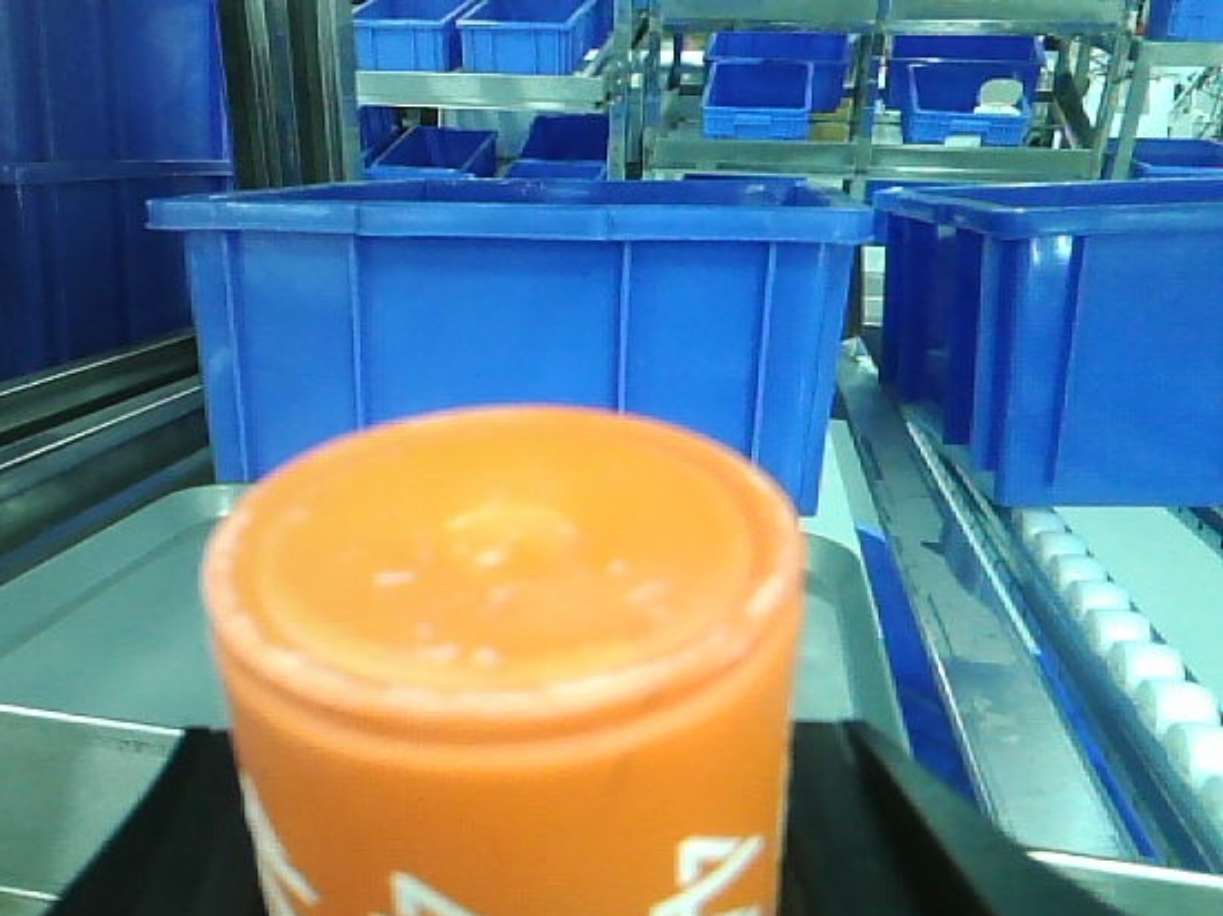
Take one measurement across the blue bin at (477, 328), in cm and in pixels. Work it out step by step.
Real span ≈ 32.6 cm
Endpoints: (195, 312), (836, 349)
Span in the image = √((836 − 195)² + (349 − 312)²) = 642 px
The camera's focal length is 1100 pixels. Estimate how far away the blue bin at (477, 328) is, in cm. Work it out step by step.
Distance from the camera = focal length × real span ÷ span in the image = 1100 × 32.6 ÷ 642 = 55.9 cm
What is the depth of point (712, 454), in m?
0.09
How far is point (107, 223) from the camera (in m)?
0.96
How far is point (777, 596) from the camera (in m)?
0.08
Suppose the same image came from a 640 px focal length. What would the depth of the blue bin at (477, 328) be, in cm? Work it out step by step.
Distance from the camera = focal length × real span ÷ span in the image = 640 × 32.6 ÷ 642 = 32.5 cm
